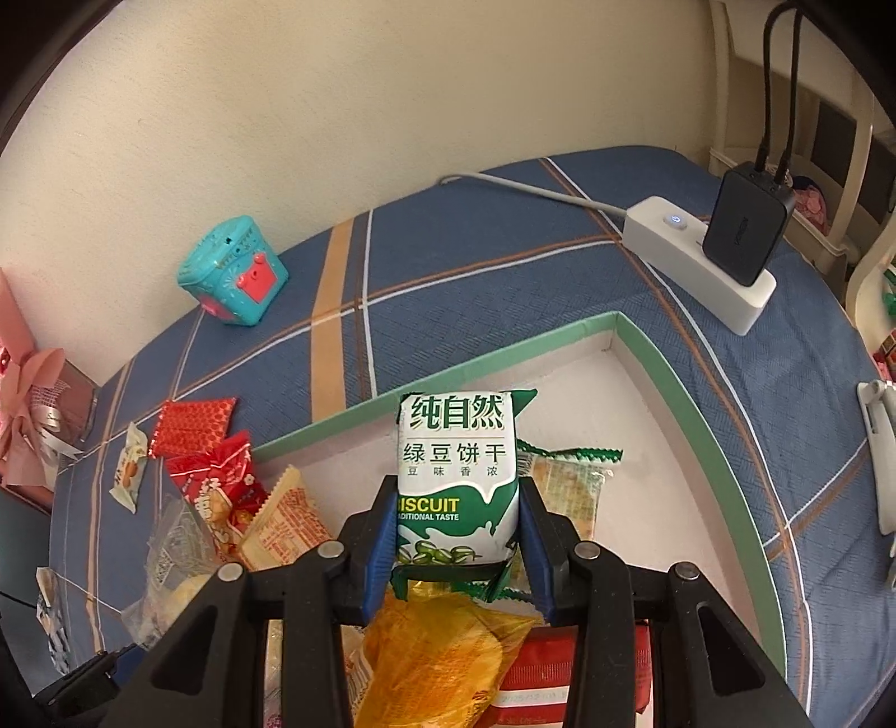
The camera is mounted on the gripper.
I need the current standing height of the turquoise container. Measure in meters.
0.080 m
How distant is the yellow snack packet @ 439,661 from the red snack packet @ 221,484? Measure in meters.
0.140 m
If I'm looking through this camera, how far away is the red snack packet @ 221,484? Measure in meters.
0.149 m
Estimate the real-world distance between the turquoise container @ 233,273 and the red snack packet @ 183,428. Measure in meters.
0.139 m
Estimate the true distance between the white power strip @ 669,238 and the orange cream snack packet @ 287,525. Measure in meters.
0.270 m
